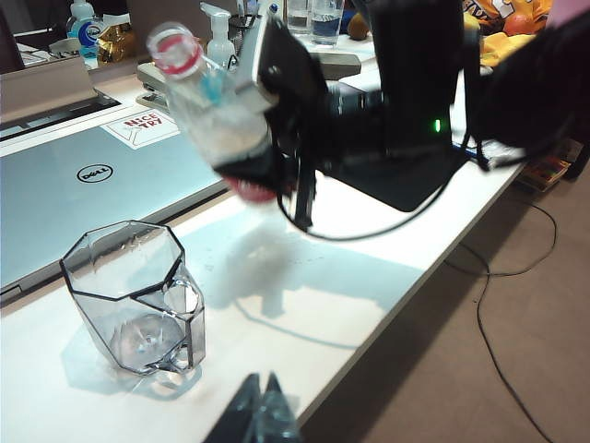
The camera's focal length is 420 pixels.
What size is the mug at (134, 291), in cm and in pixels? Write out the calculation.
True size ≈ 12.4 cm
Edge pixels: (108, 226), (168, 372)
Size in the image = √((168 - 108)² + (372 - 226)²) = 158 px
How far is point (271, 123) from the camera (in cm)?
29.9
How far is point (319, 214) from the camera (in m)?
0.512
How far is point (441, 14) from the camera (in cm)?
25.5
